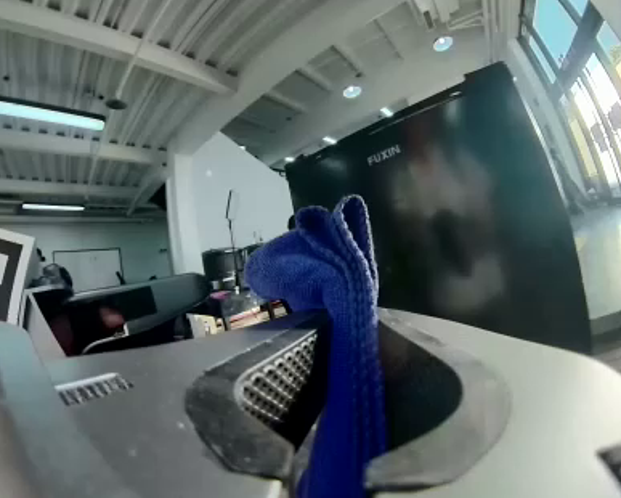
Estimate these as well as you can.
### Camera distance of pixel (475, 37) (m)? No need to be exact. Number only.
3.2

### Less than 0.6 meters from the camera: is that where pixel (424, 135) is?
Yes.

### Looking at this photo, what's the depth of pixel (177, 87) (m)? No need to be exact. Number only.
2.0

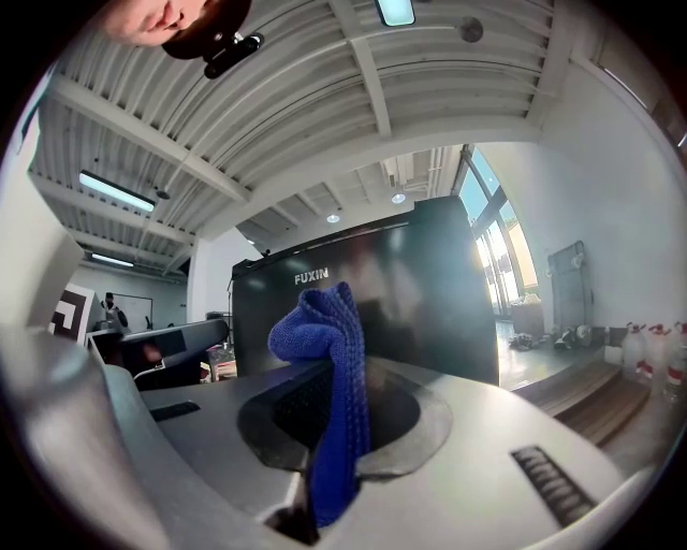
### Camera distance of pixel (201, 292) (m)? No need to be exact. Number only.
2.3

### Less than 0.26 meters from the camera: is that where pixel (490, 341) is?
Yes.

### Looking at this photo, what's the depth of pixel (337, 273) (m)? No need to be exact. Number only.
0.2

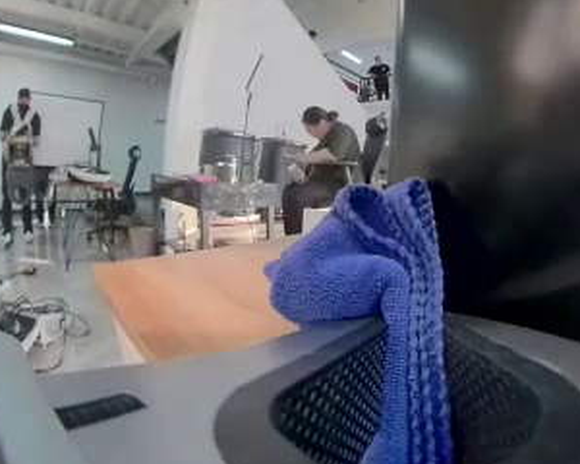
### Camera distance of pixel (165, 31) (m)? No need to be exact. Number only.
3.3

### Less than 0.088 meters from the camera: is that where pixel (302, 258) is?
No.

### Looking at this photo, what's the depth of pixel (163, 4) (m)? No need to be exact. Number only.
2.8

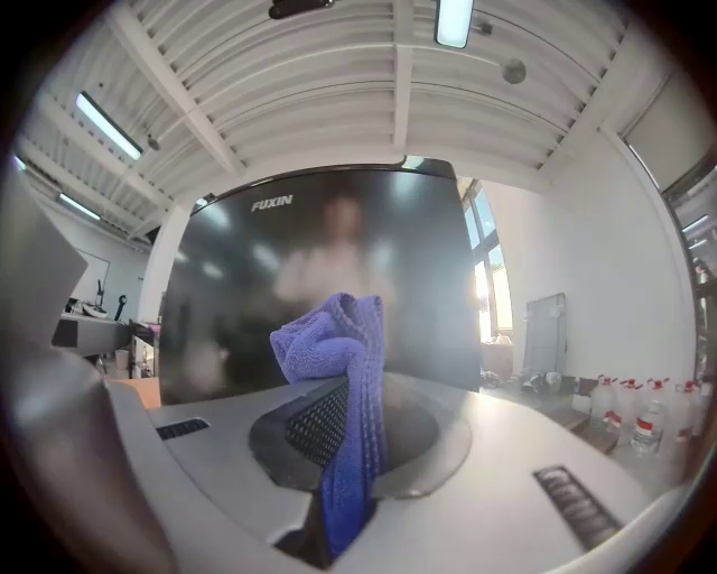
### Camera distance of pixel (326, 366) (m)? No need to be exact. Number only.
0.1

### Less than 0.21 meters from the camera: is that where pixel (343, 352) is?
Yes.

### Looking at this photo, what's the depth of pixel (433, 156) (m)? No need to be exact. Number only.
1.4

